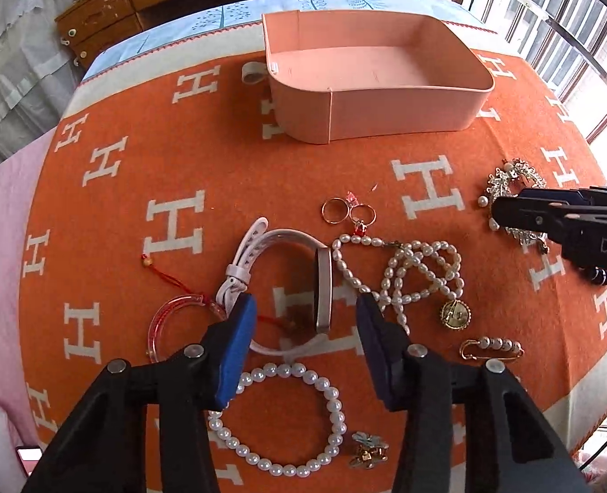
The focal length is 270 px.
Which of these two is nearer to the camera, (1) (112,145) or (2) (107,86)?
(1) (112,145)

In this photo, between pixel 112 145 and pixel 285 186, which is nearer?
pixel 285 186

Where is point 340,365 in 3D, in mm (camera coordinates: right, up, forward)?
(20, -64, 135)

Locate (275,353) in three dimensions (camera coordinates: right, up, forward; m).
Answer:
(-0.015, -0.058, 0.138)

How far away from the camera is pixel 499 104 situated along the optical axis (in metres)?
0.190

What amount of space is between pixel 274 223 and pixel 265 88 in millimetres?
125

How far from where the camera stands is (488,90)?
0.448ft

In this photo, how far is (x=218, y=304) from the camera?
0.445 feet

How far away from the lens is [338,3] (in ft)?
0.865

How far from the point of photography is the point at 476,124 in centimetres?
18.2

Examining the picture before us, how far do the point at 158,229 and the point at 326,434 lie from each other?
0.163m

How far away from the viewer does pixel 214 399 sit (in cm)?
6.5

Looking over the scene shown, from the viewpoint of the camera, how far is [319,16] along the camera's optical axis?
179 mm

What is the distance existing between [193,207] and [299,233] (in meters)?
0.078

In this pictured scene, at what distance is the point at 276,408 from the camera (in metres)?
0.129

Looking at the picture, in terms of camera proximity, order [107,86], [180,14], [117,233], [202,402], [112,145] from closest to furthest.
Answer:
[202,402]
[117,233]
[112,145]
[107,86]
[180,14]

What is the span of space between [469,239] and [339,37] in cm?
21.6
